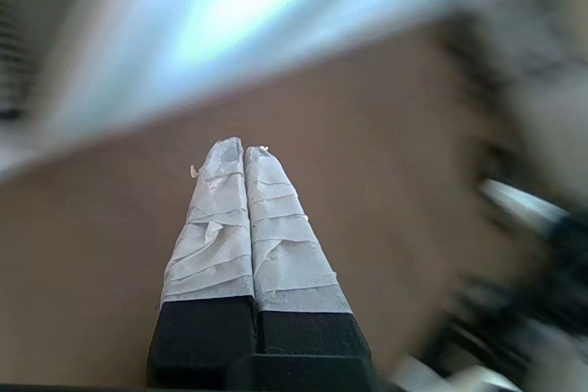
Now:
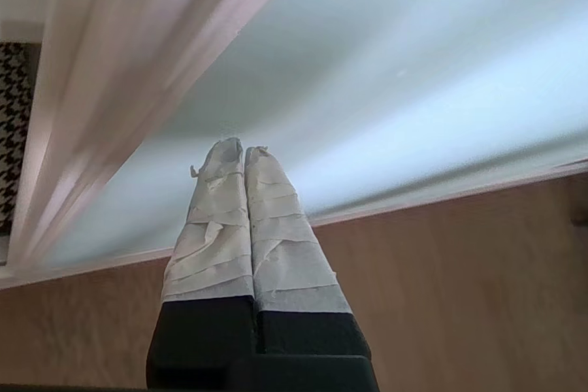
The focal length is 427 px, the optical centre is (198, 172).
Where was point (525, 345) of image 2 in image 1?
[406, 155]
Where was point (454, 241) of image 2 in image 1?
[345, 89]
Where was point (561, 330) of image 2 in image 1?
[430, 140]
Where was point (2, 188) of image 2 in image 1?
[6, 93]
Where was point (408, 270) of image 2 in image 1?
[314, 116]
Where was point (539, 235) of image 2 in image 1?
[407, 73]
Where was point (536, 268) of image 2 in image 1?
[408, 98]
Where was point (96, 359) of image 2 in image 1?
[101, 219]
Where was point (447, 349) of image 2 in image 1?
[352, 168]
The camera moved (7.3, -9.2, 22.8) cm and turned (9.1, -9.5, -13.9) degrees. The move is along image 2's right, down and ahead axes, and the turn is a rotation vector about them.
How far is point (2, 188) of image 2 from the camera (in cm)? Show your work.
In image 1: (6, 93)
Lens distortion: small
Without the rotation = (6, 93) rotated by (-9.1, 9.5, 13.9) degrees = (103, 131)
Shift in x = 103 − 2 = 101 px
Pixels from centre = 103 − 198 = -95 px
Depth = (focal length × move right − pixels from centre × move ahead) ÷ shift = (427 × 7.3 − (-95) × 22.8) ÷ 101 = (3117.1 − (-2166)) ÷ 101 = 5283.1 ÷ 101 = 52.3 cm
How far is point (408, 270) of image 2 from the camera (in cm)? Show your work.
In image 1: (314, 116)
Lens distortion: small
Without the rotation = (314, 116) rotated by (-9.1, 9.5, 13.9) degrees = (396, 222)
Shift in y = 222 − 270 = -48 px
Pixels from centre = 222 − 172 = 50 px
Depth = (focal length × move down − pixels from centre × move ahead) ÷ shift = (427 × (-9.2) − 50 × 22.8) ÷ (-48) = (-3928.4 − 1140) ÷ (-48) = -5068.4 ÷ (-48) = 105.6 cm
